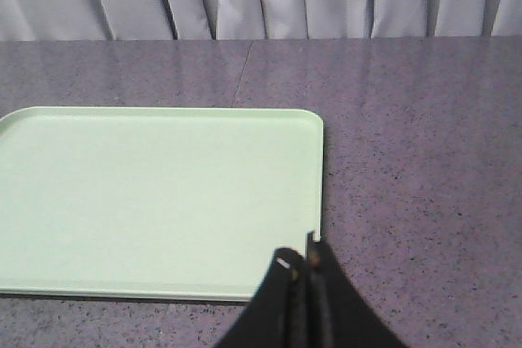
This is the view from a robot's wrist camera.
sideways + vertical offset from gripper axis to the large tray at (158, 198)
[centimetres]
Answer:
13.3 cm to the left and 12.0 cm down
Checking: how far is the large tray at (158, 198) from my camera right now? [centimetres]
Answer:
Approximately 43.3 cm
